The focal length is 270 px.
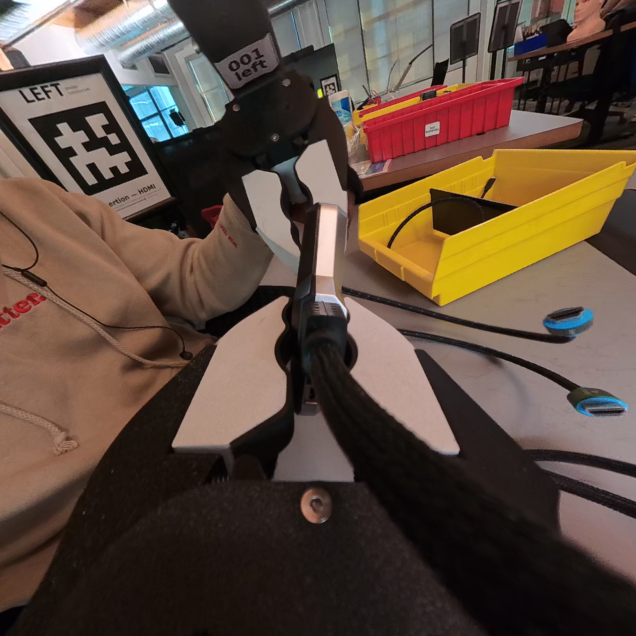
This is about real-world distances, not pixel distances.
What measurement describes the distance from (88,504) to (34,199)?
45.5cm

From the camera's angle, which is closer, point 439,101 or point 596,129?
point 439,101

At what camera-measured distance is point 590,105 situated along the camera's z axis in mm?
2880

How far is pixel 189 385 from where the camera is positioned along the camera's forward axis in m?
0.078

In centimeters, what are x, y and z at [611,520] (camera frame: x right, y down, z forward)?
(18.5, 12.8, 16.8)

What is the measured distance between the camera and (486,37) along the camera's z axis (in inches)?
189.41

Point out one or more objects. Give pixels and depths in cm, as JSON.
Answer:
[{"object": "yellow bin", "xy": [499, 240], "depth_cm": 31.7}]

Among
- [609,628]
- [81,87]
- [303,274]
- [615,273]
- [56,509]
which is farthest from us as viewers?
[81,87]

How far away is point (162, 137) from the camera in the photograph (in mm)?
4825

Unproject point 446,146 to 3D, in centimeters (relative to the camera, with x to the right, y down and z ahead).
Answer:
(36.8, -49.2, 76.5)

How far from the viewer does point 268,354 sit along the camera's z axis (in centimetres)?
9.0

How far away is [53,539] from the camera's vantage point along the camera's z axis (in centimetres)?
26.0

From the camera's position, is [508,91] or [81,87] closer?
[81,87]

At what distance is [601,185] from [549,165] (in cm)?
11.6

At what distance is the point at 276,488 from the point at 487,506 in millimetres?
41

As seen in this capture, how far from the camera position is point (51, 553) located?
25.5 cm

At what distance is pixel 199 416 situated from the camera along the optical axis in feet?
0.227

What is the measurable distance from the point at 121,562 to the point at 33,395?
0.340 m
